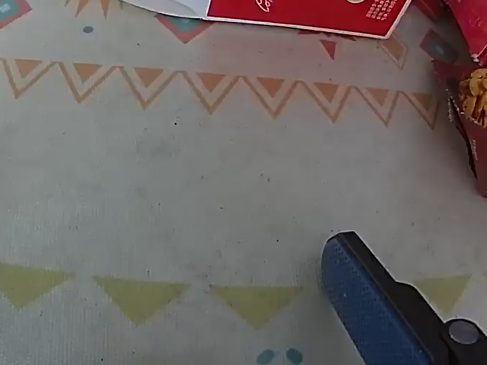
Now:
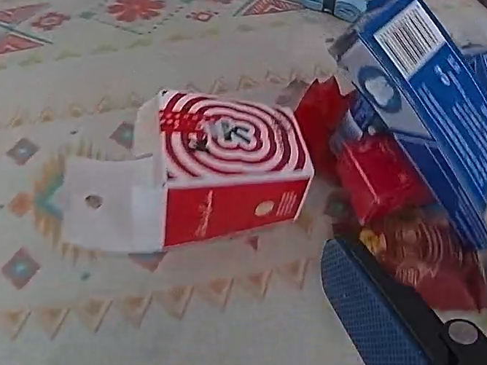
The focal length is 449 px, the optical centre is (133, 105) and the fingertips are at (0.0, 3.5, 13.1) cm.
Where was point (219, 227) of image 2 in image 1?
[291, 3]
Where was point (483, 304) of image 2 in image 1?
out of view
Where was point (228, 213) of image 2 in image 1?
out of view
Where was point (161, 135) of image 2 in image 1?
out of view
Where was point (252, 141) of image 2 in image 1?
out of view
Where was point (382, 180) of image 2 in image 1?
out of view
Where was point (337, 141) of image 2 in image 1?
out of view
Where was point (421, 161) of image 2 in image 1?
out of view
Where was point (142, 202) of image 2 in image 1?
out of view
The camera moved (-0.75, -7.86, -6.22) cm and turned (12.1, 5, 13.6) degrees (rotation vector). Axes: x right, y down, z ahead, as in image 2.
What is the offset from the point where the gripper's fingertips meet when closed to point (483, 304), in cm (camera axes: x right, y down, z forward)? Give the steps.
In image 1: out of view, so can't triangulate
Depth ≈ 14.4 cm
Right of the camera ≈ 16.2 cm
Down from the camera ≈ 9.2 cm
Offset = (right, down, depth) - fingertips = (16.2, 9.2, 14.4) - (0.0, 3.5, 13.1) = (16.2, 5.7, 1.3) cm
Between the fingers? no
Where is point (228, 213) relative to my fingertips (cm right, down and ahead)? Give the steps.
In image 1: out of view, so can't triangulate
Depth ≈ 21.8 cm
Right of the camera ≈ 4.8 cm
Down from the camera ≈ 5.4 cm
Offset = (right, down, depth) - fingertips = (4.8, 5.4, 21.8) - (0.0, 3.5, 13.1) = (4.8, 1.9, 8.7) cm
Between the fingers? no
